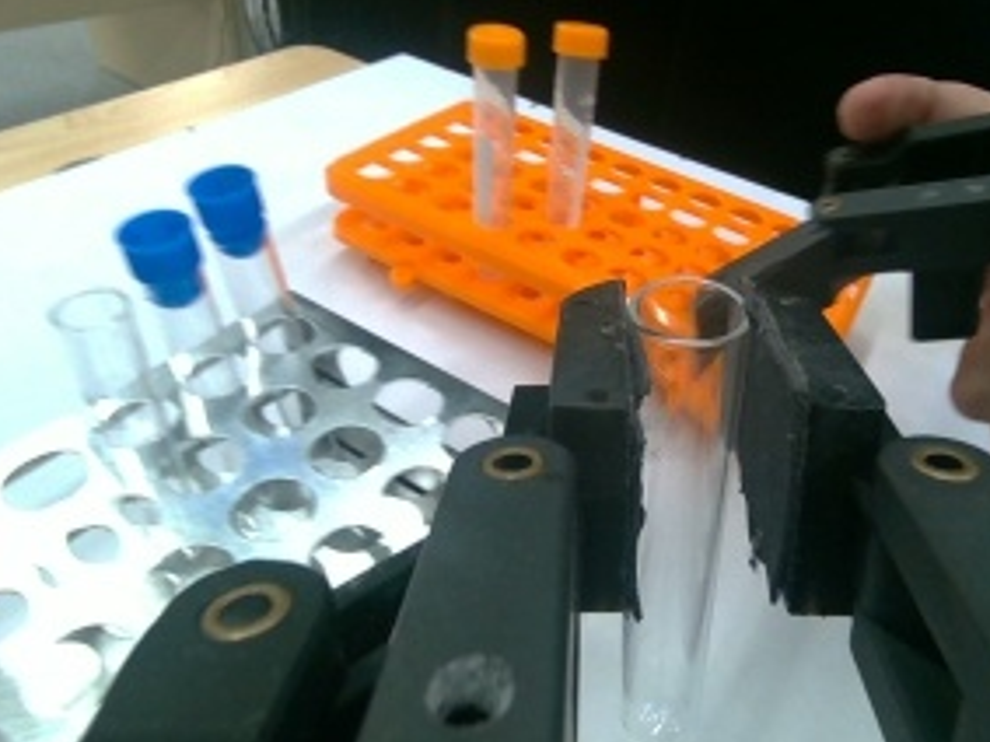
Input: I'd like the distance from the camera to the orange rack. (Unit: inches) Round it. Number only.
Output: 14
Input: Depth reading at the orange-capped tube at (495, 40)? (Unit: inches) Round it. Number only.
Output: 11
